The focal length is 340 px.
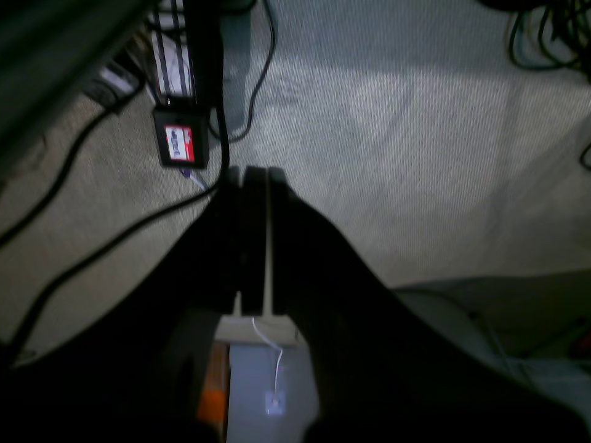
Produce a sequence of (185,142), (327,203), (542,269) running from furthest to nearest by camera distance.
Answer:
(542,269) > (327,203) > (185,142)

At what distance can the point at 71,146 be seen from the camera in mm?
724

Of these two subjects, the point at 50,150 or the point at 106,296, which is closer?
the point at 50,150

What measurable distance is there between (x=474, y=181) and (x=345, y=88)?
1.455 ft

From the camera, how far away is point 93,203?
2.758ft

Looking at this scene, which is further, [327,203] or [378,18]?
[327,203]

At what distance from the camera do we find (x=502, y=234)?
3.513ft

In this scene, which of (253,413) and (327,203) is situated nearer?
(327,203)

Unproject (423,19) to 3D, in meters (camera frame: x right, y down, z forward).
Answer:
(0.224, -0.356, 0.620)

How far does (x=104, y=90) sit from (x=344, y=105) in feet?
1.581

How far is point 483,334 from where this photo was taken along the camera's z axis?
1.334 meters

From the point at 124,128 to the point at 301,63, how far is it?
401 mm

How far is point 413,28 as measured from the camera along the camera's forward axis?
628mm

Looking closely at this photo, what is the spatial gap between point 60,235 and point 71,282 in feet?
0.779

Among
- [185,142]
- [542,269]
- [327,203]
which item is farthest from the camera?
[542,269]

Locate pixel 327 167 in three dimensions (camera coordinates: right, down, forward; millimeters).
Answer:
(74, -130, 831)

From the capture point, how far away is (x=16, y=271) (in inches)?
39.34

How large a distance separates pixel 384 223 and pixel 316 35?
0.549m

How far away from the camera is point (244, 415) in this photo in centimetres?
152.9

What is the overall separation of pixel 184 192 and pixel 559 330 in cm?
169.6

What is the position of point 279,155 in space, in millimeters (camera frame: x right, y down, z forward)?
(-41, -154, 795)

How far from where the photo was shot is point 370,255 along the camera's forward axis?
1089 millimetres

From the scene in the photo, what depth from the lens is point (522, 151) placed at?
0.855 metres
